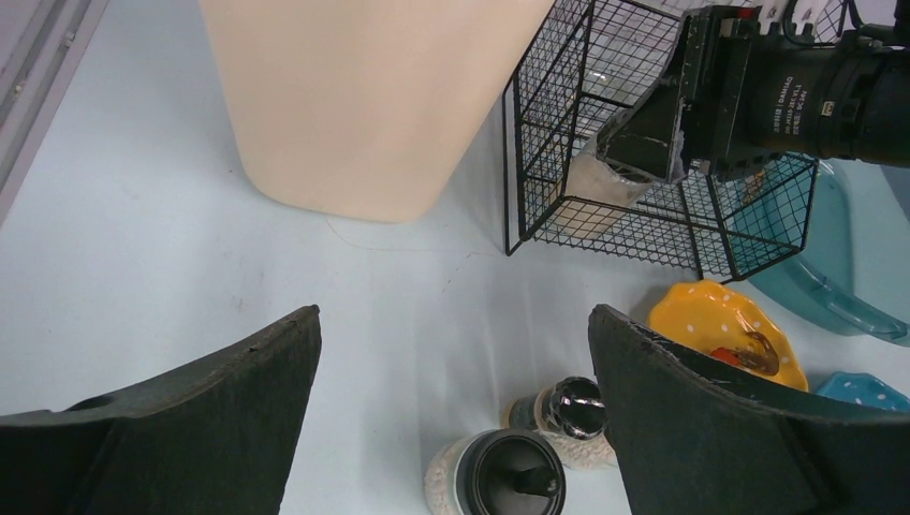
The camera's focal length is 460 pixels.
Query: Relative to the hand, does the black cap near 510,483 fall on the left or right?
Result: Right
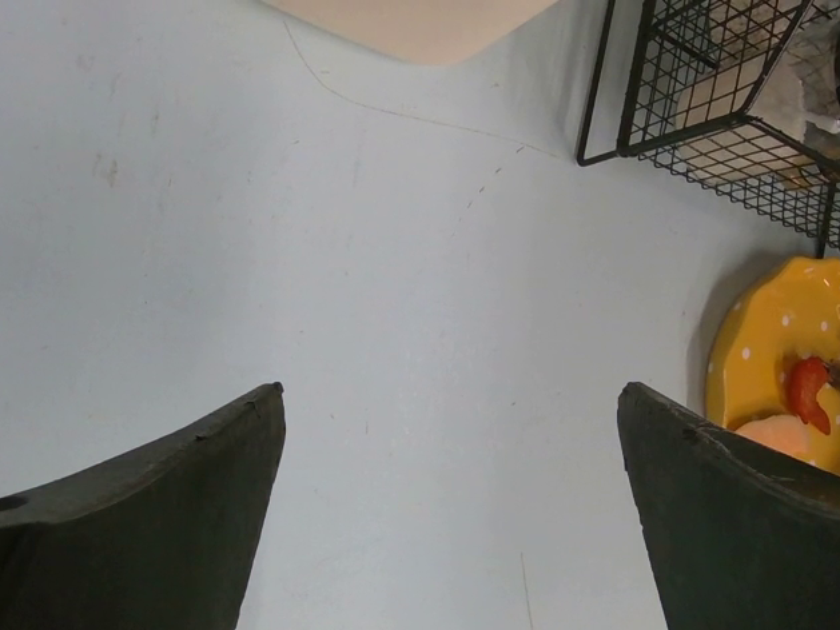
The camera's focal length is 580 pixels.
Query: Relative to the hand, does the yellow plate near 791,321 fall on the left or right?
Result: Right
